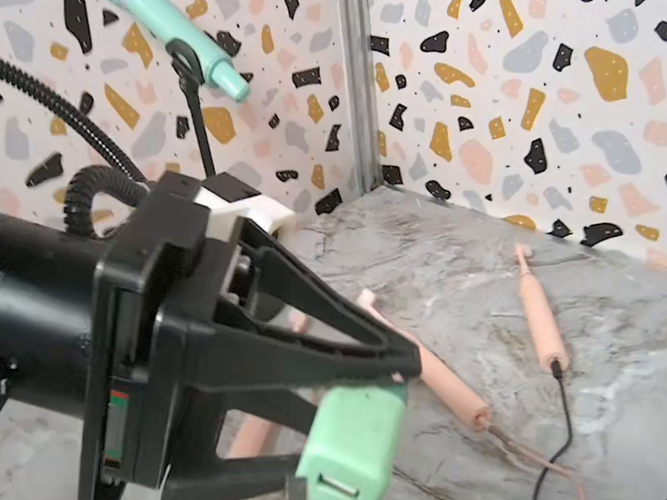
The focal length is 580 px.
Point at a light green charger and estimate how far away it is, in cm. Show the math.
Pixel: (352, 441)
Opposite edges: (301, 455), (390, 477)
Apparent span = √((390 - 301)² + (477 - 455)²) = 92 px
Real span ≈ 2.5 cm
Distance from the camera = focal length × real span / apparent span = 580 × 2.5 / 92 = 15.8 cm
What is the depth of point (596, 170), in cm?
67.6
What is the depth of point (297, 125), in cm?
86.5
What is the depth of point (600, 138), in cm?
65.7
